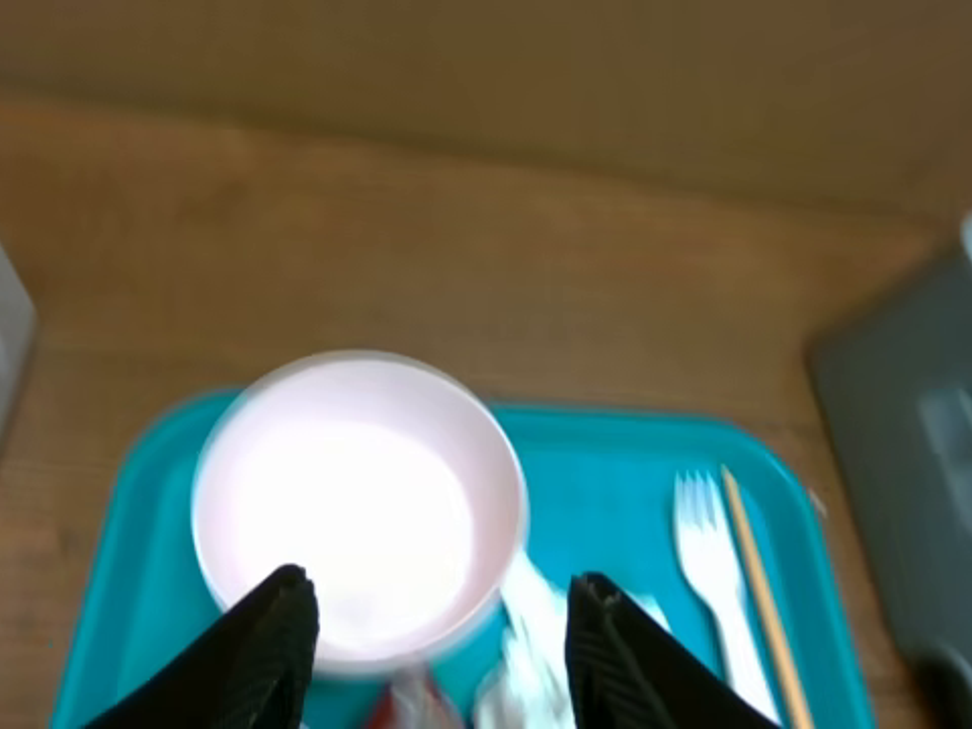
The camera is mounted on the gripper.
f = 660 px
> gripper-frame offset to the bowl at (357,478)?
3.4 centimeters left; 8.5 centimeters down; 14.7 centimeters forward
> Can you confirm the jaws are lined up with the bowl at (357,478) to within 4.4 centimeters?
no
